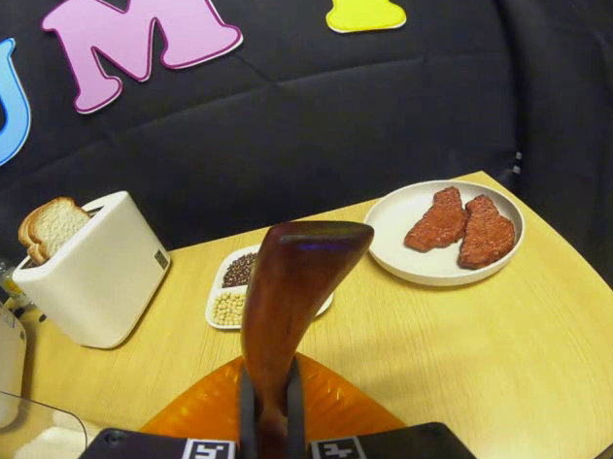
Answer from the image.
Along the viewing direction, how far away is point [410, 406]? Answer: It's 203 mm away.
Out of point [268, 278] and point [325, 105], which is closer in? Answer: Point [268, 278], by the look of it.
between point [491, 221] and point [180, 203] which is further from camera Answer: Point [180, 203], it's more distant.
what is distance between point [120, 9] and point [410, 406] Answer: Straight line: 761 mm.
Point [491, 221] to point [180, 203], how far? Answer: The distance is about 552 mm.
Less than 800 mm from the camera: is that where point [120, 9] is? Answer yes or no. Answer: Yes.
